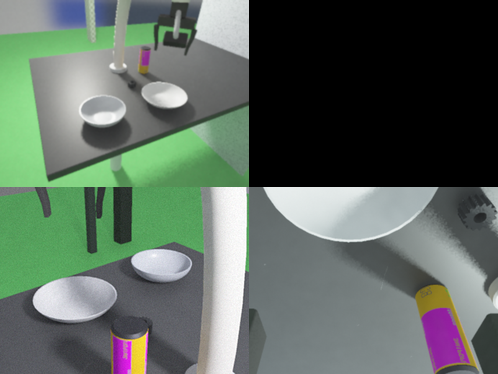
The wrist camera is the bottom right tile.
Along where the gripper points, the separation between its tips and the gear at (474, 208) is 19.3 centimetres.
Distance from the fingertips to the can at (445, 337): 27.0 centimetres.
The side-to-side move that centers the gripper on the gear at (474, 208) is 13.3 centimetres to the right.
